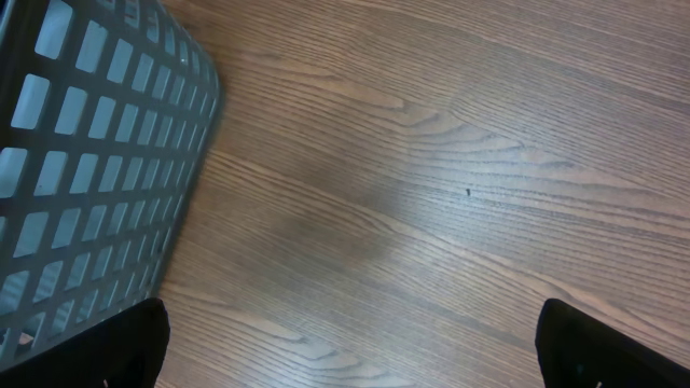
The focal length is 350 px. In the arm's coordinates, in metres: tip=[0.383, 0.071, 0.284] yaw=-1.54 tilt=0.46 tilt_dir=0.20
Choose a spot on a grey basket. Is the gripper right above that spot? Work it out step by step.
Grey basket: at (96, 162)
Spot straight below the gripper: (368, 224)
Gap right in the picture ≈ -0.174 m
Gap up in the picture ≈ 0.054 m
Picture right, in the arm's axes = (cos(yaw), sin(yaw)) = (cos(-1.54), sin(-1.54)) = (0.031, -1.000)
Picture up, in the arm's axes = (-sin(yaw), cos(yaw)) = (1.000, 0.031)
Move = gap right × picture right + gap up × picture up = -0.174 × (0.031, -1.000) + 0.054 × (1.000, 0.031) = (0.049, 0.176) m
Goal = tip + move = (0.383, 0.071) + (0.049, 0.176) = (0.432, 0.247) m
Length of the move = √(0.049² + 0.176²) = 0.183 m
Lined up (within 0.02 m)? 0.183 ≥ 0.02, so no
